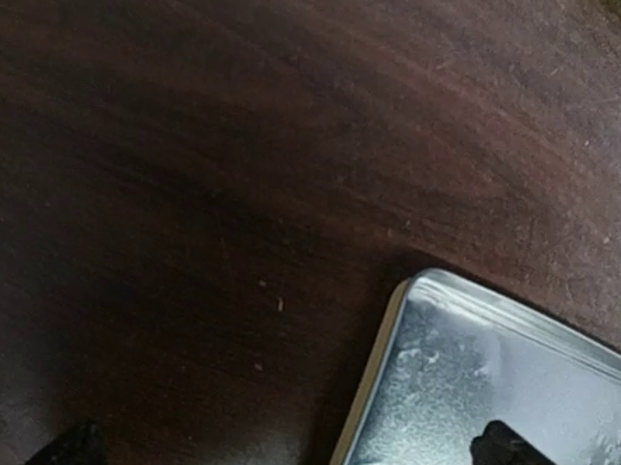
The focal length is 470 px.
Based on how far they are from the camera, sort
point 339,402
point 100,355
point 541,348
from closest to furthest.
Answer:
point 100,355 < point 339,402 < point 541,348

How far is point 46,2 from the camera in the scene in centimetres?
13.6

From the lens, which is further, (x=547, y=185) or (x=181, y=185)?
(x=547, y=185)

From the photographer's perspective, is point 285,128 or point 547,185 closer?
point 285,128

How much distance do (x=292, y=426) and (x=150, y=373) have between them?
4.8cm

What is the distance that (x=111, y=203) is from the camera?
0.14 metres

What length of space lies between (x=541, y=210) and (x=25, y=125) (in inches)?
8.06

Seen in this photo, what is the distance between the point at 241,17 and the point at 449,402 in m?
0.16

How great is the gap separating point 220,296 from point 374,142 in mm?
78

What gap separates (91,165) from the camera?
13.5 centimetres

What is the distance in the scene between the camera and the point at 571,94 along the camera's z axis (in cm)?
21.2

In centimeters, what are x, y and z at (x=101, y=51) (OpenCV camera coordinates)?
(-7.0, -6.1, 14.1)

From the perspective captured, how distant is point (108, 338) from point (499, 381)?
0.469ft

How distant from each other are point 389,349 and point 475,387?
44mm

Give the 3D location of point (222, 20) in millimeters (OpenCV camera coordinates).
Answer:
(-31, -77, 156)

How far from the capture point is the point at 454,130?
0.596 ft

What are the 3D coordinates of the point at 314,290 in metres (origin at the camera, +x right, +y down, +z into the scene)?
(0.001, 0.019, 0.153)

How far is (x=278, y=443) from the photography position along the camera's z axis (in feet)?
0.47

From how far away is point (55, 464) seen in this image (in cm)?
7.1

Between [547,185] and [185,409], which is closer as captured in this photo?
[185,409]

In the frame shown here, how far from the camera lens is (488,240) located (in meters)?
0.18

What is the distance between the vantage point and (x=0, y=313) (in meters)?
0.12

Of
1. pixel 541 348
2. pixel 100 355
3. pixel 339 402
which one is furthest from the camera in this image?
pixel 541 348
